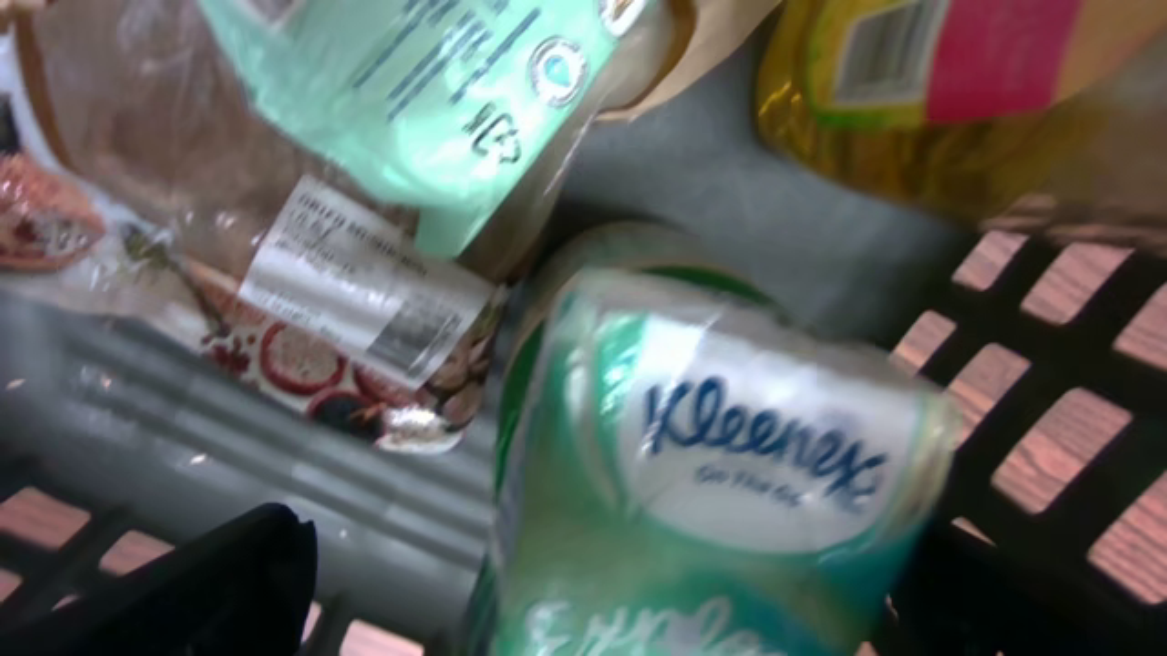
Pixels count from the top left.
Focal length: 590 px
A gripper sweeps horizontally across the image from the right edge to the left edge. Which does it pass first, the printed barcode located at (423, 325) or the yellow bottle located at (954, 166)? the yellow bottle
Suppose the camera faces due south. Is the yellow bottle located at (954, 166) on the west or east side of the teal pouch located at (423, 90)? west
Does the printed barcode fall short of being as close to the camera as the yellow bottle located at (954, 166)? yes
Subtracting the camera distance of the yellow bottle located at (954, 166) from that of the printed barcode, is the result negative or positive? positive
